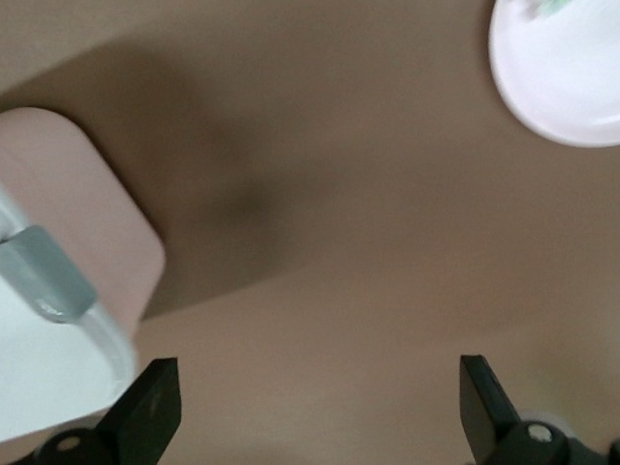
Estimate the physical length of the grey latch from the picture.
a: 28 centimetres b: 6 centimetres c: 57 centimetres d: 13 centimetres
b
Hey, how wide's the grey latch?
a: 2 centimetres b: 4 centimetres c: 6 centimetres d: 9 centimetres
b
